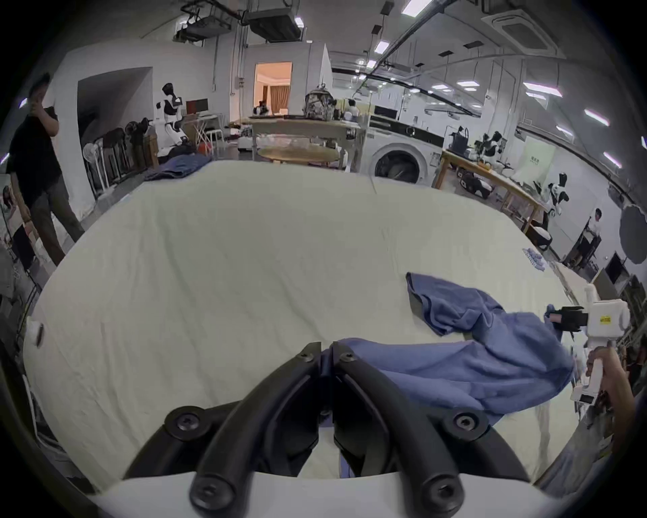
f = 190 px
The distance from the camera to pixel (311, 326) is 265mm.
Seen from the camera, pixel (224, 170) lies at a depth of 672mm.
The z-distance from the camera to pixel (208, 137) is 3070mm.
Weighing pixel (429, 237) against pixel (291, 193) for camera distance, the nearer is pixel (429, 237).
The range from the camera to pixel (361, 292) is 321mm.
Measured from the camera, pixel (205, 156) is 727mm away.
